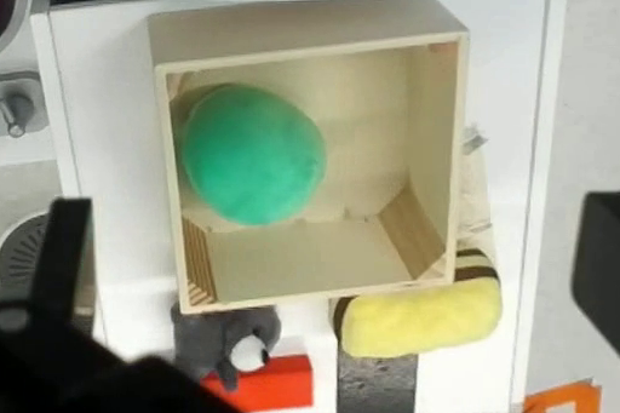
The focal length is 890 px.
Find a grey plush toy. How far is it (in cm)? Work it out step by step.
Location: (225, 339)
Endpoints: (174, 346), (269, 350)
Apparent span = sqrt((269 - 174)^2 + (350 - 346)^2) = 95 px
Real span ≈ 5.2 cm
Depth = focal length * real span / apparent span = 890 * 5.2 / 95 = 48.7 cm
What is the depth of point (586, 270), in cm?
15.9
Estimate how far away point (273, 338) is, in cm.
48.7
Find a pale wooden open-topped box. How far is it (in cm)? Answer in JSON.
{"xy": [388, 76], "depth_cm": 43.6}
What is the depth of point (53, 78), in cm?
43.0
